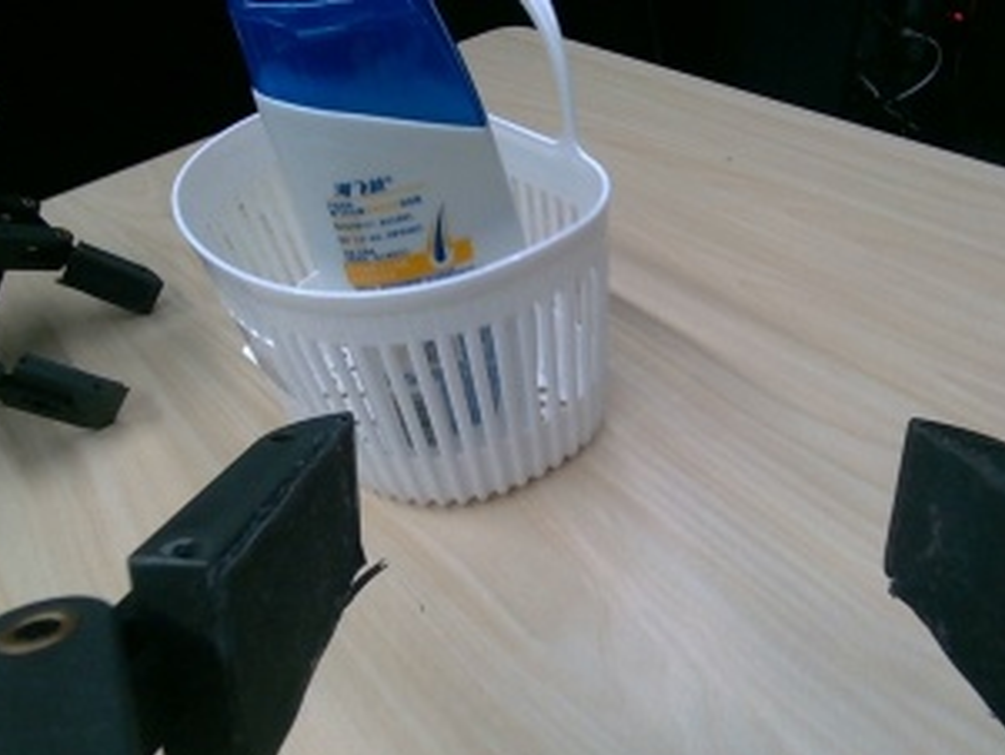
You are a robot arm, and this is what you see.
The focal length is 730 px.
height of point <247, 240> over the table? 67mm
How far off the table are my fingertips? 126mm
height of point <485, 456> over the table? 28mm
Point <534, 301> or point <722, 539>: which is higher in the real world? point <534, 301>
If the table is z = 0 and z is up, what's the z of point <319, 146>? 137mm
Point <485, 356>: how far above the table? 70mm
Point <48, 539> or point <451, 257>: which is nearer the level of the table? point <48, 539>
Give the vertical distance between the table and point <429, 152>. 130mm
